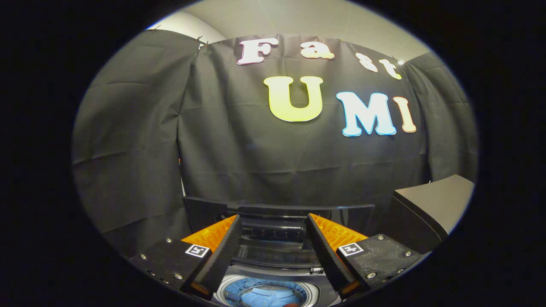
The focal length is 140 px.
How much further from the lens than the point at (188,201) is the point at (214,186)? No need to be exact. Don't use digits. Forty-three centimetres.
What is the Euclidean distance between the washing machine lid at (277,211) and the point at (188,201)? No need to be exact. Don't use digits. Seventeen centimetres.
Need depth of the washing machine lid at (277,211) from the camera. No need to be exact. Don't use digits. Twenty centimetres.
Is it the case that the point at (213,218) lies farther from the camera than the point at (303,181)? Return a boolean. False
